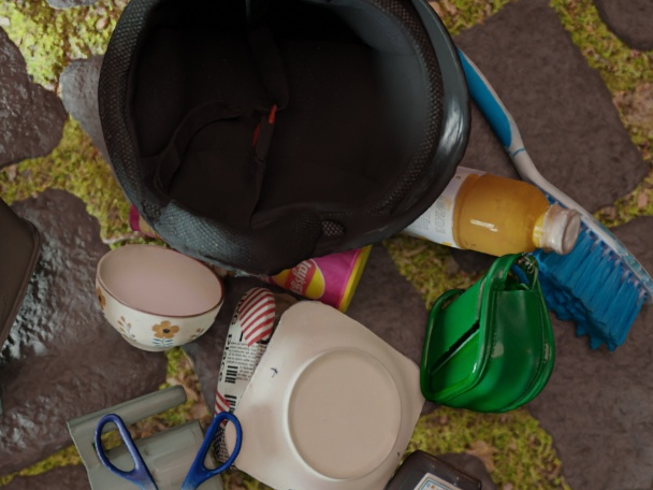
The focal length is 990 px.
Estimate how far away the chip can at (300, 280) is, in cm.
88.4
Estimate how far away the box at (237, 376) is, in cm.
86.2
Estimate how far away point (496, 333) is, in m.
0.800
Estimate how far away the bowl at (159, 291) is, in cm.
87.5
